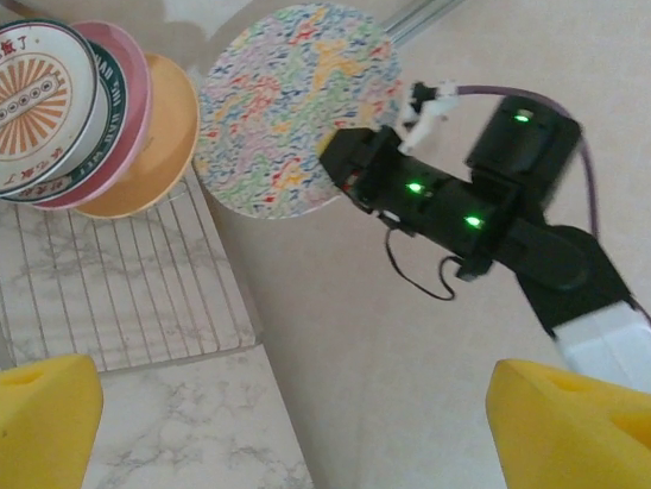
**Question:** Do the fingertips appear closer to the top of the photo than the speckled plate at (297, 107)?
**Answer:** No.

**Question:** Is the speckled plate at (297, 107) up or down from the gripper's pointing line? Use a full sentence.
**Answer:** To aim directly at the speckled plate at (297, 107), the end effector must shift, in its own frame, down.

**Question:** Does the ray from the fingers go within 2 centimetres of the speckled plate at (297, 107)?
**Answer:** no

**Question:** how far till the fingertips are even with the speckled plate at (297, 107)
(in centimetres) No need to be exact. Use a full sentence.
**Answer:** Projected onto the approach axis, the distance from the fingertips to the speckled plate at (297, 107) comes to 41 centimetres.

